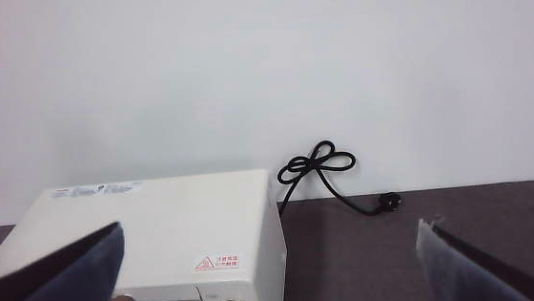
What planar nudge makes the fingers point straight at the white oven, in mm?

left: 87, down: 255

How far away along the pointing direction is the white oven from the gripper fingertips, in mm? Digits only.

278

